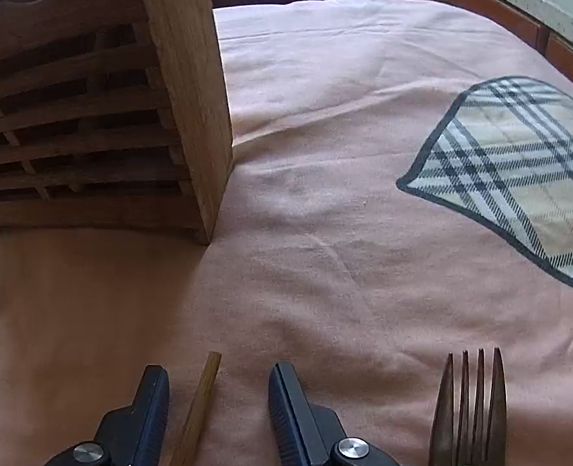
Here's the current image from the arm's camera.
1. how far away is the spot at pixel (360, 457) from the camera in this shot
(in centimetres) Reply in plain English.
About 8 cm from the camera.
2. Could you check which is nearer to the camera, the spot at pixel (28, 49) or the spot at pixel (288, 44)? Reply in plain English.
The spot at pixel (28, 49) is the nearer one.
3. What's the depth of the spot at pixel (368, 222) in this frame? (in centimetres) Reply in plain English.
That's 16 cm.
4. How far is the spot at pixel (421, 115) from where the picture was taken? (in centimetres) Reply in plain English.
About 21 cm from the camera.
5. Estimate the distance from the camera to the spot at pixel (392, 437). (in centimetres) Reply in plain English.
That's 10 cm.
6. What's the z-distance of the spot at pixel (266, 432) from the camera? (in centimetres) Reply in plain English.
About 10 cm.
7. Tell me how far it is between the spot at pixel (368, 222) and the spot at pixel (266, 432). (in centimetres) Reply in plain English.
Best guess: 9 cm.
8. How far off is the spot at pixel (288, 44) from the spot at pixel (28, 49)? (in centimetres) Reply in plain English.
23 cm
